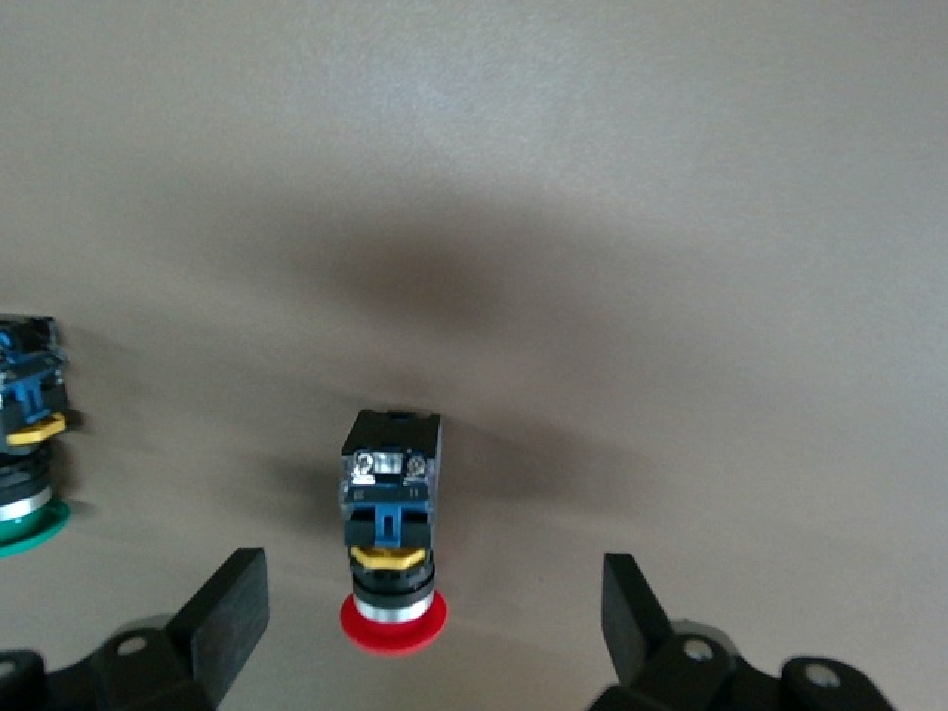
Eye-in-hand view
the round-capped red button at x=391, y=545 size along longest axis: 8.3 cm
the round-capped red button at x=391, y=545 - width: 2.9 cm
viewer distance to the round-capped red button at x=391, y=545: 18.1 cm
